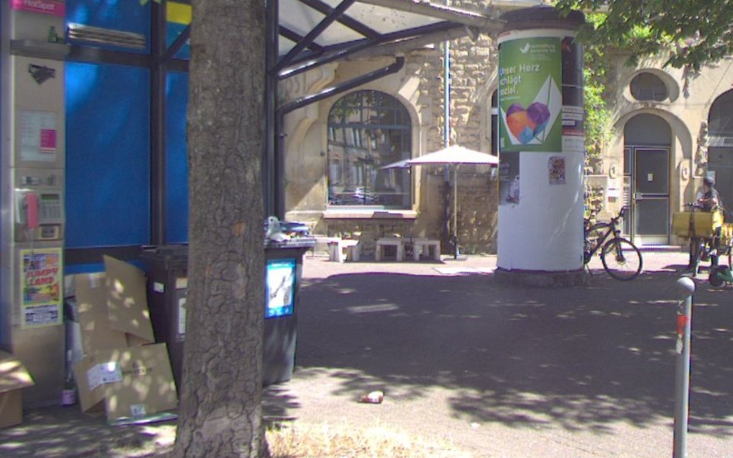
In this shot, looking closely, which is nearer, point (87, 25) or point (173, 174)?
point (87, 25)

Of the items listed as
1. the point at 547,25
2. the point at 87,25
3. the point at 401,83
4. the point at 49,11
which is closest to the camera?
the point at 49,11

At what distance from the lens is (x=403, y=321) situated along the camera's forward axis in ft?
27.0

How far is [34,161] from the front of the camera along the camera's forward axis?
5.04 meters

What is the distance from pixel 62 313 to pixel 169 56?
1807 mm

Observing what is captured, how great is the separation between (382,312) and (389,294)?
165cm

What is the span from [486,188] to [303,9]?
413 inches

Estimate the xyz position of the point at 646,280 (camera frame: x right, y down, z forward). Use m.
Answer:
(4.37, 0.77, 12.03)

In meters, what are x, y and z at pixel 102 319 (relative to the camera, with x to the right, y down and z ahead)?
(-1.55, 0.51, 5.03)

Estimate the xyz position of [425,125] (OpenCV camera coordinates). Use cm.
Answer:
(127, -212, 1687)

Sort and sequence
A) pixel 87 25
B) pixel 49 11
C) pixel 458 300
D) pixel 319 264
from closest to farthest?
pixel 49 11
pixel 87 25
pixel 458 300
pixel 319 264

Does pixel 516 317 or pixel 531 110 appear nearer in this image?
pixel 516 317

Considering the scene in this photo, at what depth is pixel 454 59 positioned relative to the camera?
1685cm

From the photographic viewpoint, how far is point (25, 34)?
16.2 feet

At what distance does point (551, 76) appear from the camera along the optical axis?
11550mm

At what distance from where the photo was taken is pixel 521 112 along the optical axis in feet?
38.6

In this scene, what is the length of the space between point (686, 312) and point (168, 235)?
19.5 feet

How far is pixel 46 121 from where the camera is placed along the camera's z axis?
5.07 m

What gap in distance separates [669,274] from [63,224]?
1005 cm

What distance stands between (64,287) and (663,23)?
7152 mm

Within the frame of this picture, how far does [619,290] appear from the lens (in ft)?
35.0

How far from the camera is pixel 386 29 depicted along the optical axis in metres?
6.96

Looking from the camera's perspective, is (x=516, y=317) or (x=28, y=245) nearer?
(x=28, y=245)
